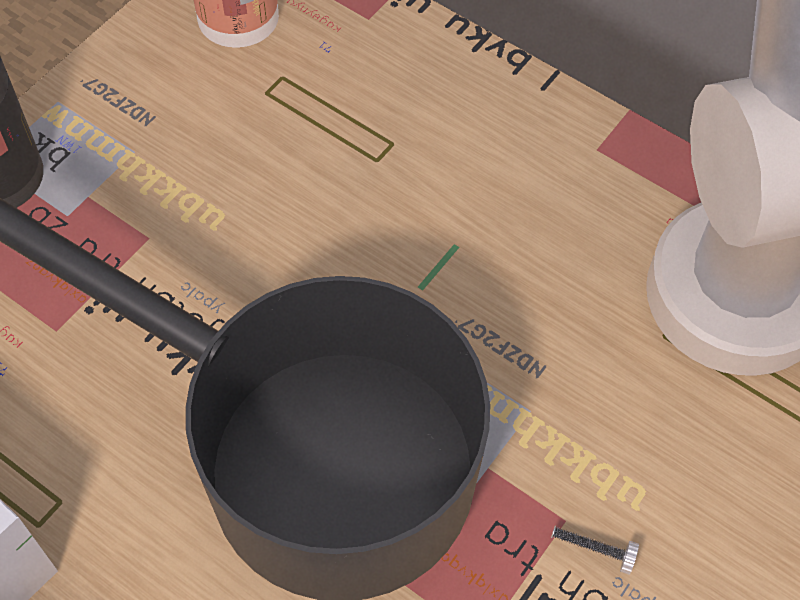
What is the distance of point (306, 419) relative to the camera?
31.16 inches

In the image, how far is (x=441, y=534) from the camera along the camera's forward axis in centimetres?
70.2

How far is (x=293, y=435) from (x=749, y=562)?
0.289m

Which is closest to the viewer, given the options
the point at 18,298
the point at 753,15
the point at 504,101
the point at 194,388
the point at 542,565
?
the point at 194,388

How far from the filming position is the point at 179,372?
0.812 metres

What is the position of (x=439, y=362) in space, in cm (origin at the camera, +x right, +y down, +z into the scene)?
(2.4, 3.8, 76.9)

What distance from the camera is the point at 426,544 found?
694 mm

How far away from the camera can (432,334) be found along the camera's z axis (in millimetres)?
750

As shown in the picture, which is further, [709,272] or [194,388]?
[709,272]

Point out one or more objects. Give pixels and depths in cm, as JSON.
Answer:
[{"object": "pot", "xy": [314, 419], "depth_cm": 79.2}]

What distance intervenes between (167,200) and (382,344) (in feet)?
0.655

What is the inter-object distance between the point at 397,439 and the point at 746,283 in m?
0.236

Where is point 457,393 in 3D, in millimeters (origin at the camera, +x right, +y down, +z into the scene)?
(35, 58, 769)

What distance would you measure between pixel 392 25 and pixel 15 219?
36.0 centimetres

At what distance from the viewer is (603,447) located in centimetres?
78.9

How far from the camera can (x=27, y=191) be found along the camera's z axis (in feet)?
2.857

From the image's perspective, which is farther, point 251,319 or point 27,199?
point 27,199

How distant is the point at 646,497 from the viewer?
30.41 inches
